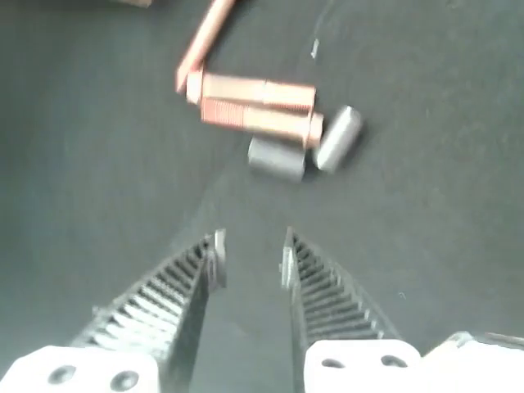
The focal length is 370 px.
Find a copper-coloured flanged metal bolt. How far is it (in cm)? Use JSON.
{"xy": [205, 85], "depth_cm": 21.4}
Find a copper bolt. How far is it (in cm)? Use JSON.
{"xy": [288, 126], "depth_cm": 21.2}
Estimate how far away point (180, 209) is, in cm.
25.4
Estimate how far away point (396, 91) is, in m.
0.207
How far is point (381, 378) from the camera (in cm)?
7.3
